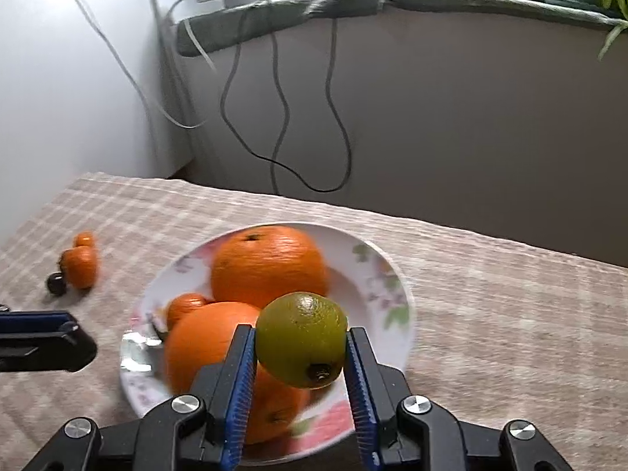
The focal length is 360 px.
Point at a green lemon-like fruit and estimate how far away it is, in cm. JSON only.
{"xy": [301, 329], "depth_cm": 11.0}
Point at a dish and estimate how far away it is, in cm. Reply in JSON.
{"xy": [369, 286], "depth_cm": 22.3}
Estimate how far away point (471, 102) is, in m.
0.452
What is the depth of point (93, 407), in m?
0.199
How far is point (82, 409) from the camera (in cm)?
19.8
